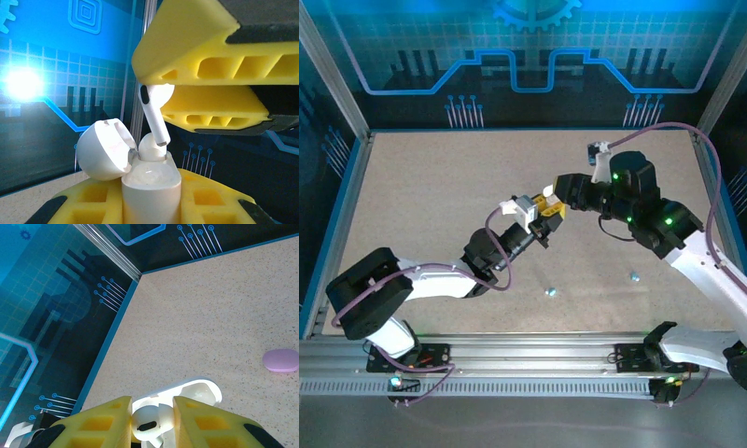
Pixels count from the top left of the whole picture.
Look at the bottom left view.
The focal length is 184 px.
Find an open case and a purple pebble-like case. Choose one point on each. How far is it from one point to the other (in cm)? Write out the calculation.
Open case: at (198, 393), depth ≈ 11.0 cm
Purple pebble-like case: at (281, 360), depth ≈ 33.2 cm
Gap in the image plane ≈ 21.1 cm
Depth gap = 33.2 - 11.0 = 22.2 cm
Distance = √(gap in the image plane² + depth gap²) = √(21.1² + 22.2²) = 30.6 cm
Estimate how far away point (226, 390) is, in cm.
39.4
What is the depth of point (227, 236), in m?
0.553
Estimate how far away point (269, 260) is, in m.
0.466
